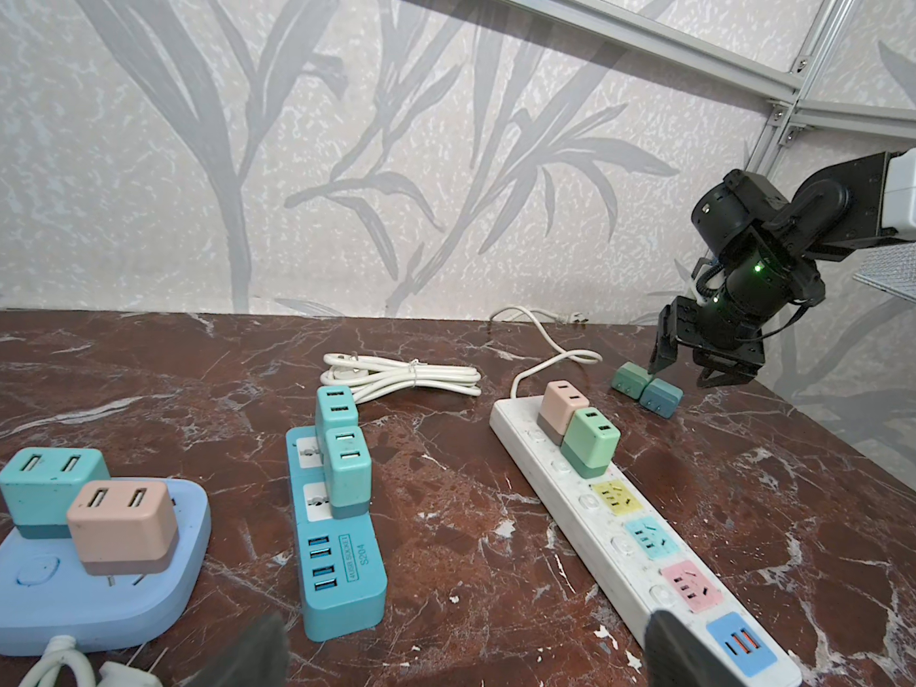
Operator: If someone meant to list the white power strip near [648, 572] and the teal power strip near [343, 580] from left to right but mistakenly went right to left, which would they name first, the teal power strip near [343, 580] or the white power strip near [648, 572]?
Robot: The white power strip.
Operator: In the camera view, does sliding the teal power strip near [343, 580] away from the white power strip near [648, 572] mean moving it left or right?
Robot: Left.
